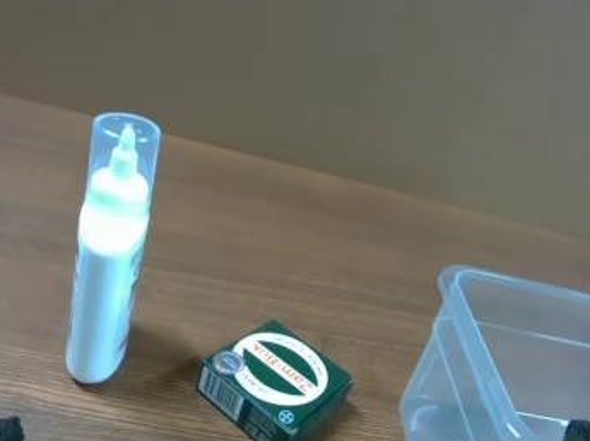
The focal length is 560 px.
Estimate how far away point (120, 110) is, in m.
0.579
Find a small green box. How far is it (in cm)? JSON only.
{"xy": [272, 385], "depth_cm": 29.7}
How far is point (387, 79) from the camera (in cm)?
56.9
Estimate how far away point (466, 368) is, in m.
0.262
